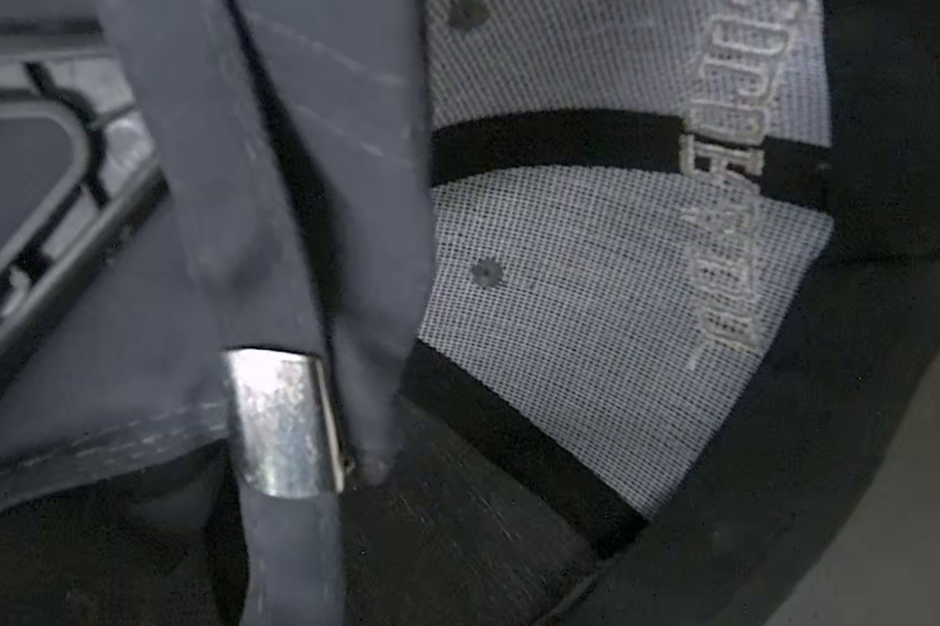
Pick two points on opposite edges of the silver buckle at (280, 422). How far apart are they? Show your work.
Physical span ≈ 1.3 cm
Edge pixels: (234, 427), (330, 418)
Span in the image = √((330 − 234)² + (427 − 418)²) = 96 px
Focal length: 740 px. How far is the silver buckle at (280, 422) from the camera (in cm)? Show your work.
Distance from the camera = focal length × physical span / span in the image = 740 × 1.3 / 96 = 10.0 cm
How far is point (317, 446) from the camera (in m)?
0.10
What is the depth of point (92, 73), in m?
0.09
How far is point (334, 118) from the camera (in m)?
0.08
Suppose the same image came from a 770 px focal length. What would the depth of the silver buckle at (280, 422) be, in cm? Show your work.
Distance from the camera = focal length × physical span / span in the image = 770 × 1.3 / 96 = 10.4 cm
